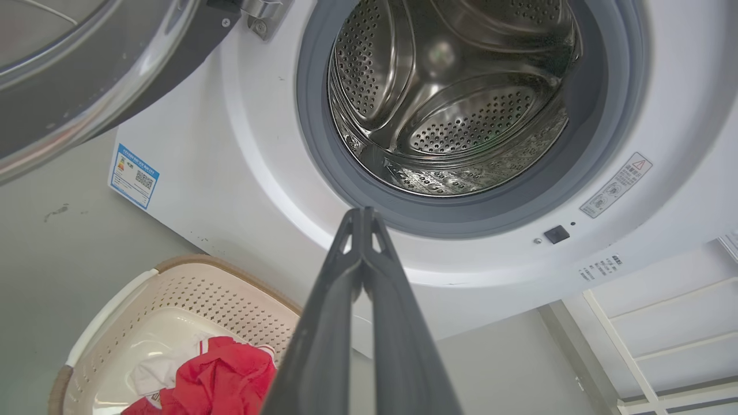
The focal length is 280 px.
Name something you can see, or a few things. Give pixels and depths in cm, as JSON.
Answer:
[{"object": "bubble door", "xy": [86, 69], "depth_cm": 15.2}, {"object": "clothes", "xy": [219, 380], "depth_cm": 35.0}]

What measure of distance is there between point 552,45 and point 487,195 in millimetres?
369

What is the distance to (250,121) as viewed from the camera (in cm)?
35.4

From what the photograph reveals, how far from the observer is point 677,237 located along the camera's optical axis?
12.00 inches

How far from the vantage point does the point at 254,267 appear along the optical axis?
19.74 inches

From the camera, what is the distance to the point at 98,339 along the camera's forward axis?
279 mm

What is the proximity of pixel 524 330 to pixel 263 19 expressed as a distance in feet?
4.715

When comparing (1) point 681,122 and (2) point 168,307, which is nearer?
(1) point 681,122

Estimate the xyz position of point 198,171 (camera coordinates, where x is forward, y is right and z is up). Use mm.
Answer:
(396, -237, 40)

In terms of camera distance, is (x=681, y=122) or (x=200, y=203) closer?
(x=681, y=122)

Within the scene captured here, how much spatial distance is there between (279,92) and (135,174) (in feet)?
0.944

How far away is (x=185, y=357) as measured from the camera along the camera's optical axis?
0.425 metres

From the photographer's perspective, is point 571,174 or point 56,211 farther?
point 56,211

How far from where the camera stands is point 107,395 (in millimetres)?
345

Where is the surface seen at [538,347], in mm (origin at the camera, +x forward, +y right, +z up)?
(1225, 748, -646)

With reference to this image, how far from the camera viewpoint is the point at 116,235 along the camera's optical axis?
45.6 cm

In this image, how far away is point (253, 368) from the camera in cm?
38.6

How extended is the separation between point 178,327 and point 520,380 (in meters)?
1.109
